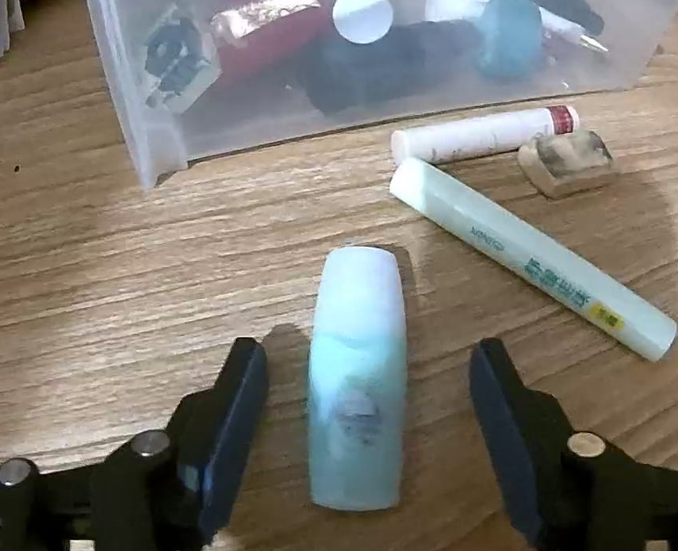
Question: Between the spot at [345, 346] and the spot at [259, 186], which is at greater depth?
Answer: the spot at [259, 186]

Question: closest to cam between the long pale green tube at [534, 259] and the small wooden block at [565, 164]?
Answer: the long pale green tube

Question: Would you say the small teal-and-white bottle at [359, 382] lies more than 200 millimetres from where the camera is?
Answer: no

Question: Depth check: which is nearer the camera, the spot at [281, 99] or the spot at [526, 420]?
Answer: the spot at [526, 420]

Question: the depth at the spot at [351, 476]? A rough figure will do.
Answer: 107 millimetres

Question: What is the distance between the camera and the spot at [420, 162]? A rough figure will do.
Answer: 158 millimetres

